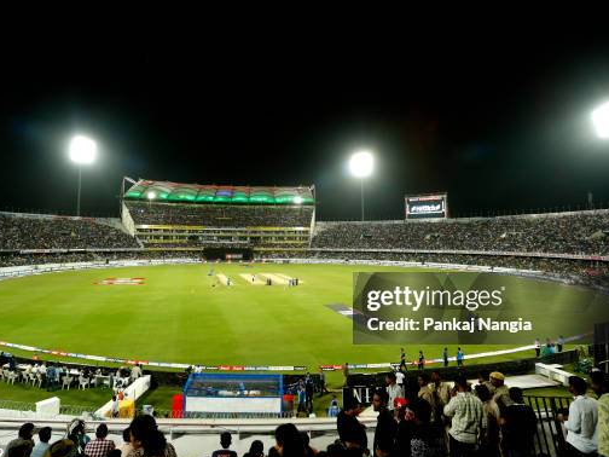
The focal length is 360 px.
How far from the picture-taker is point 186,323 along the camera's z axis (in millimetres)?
26798

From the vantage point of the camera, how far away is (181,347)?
21.1m

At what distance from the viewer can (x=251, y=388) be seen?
43.1ft

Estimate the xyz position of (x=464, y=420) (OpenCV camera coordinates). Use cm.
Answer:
(251, 302, 586)

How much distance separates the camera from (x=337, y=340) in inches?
917

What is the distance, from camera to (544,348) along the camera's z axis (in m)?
21.6

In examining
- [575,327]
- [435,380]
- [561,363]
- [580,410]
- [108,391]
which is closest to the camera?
[580,410]

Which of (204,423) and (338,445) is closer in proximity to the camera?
(338,445)

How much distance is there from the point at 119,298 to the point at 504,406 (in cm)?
3760

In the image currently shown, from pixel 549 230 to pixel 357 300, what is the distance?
51834 mm

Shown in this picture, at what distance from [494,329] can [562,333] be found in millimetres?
4327

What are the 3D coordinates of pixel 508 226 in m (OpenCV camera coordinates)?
(42.53, -0.32, 78.45)

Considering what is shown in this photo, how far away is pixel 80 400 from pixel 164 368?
391 cm

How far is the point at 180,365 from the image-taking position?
1808 centimetres

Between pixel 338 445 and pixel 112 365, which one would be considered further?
pixel 112 365

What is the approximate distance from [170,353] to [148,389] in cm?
420

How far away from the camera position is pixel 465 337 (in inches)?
985

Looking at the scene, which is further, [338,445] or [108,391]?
[108,391]

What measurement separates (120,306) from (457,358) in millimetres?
27826

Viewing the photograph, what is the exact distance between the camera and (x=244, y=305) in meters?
33.8

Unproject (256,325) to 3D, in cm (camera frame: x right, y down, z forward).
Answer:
(-356, 716, 2647)

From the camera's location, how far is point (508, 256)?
70080 millimetres

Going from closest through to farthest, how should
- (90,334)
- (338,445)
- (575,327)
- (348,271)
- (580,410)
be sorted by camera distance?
(338,445) → (580,410) → (90,334) → (575,327) → (348,271)
